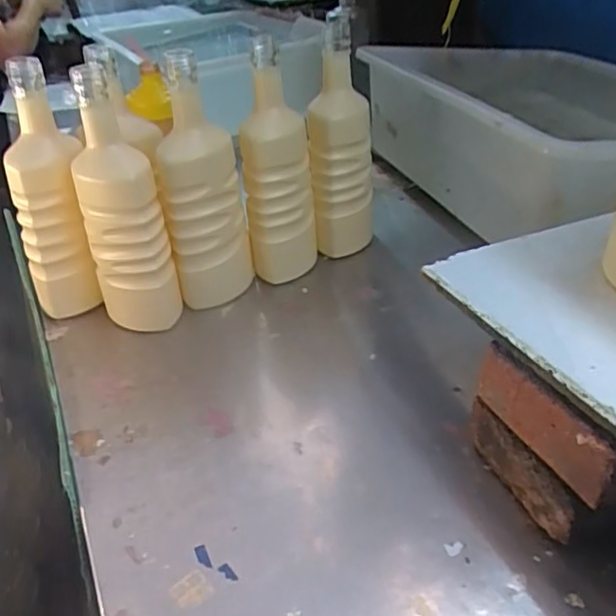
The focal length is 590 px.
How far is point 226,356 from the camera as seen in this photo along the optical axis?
1.965 feet

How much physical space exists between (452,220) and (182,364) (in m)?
0.397

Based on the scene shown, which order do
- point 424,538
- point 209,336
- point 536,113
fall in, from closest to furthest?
point 424,538, point 209,336, point 536,113

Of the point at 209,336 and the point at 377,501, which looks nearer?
the point at 377,501

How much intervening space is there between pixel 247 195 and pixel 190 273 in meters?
0.103

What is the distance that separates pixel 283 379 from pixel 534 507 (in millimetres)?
246

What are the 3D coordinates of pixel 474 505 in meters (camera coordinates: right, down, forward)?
(0.124, 0.147, 0.439)

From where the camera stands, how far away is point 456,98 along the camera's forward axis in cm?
63.1

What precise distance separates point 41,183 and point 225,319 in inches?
8.99

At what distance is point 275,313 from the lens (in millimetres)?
661

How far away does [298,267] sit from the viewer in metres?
0.694

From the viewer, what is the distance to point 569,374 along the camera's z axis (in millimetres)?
364

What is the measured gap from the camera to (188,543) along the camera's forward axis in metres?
0.420

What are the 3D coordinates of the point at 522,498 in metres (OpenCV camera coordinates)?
(0.154, 0.136, 0.424)

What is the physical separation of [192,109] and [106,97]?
3.01 inches

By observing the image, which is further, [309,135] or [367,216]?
[367,216]

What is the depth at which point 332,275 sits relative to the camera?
27.94 inches

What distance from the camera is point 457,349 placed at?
563 mm

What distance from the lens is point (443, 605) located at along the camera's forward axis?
37.4 cm

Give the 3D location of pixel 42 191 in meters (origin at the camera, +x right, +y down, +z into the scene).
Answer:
(-0.249, -0.109, 0.554)

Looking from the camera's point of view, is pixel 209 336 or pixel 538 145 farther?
pixel 209 336

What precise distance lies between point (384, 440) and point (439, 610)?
0.480 ft

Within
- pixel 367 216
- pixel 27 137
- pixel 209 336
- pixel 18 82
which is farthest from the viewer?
pixel 367 216
